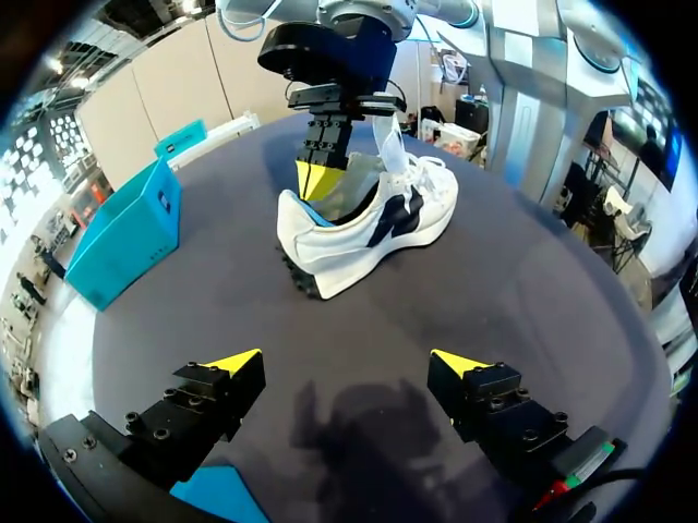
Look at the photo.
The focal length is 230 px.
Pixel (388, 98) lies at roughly 137 mm from the camera.
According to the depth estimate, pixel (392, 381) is 203 mm from the camera.
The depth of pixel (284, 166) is 519 mm.
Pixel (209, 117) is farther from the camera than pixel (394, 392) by 1274 mm.
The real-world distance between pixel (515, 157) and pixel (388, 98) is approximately 675 mm.
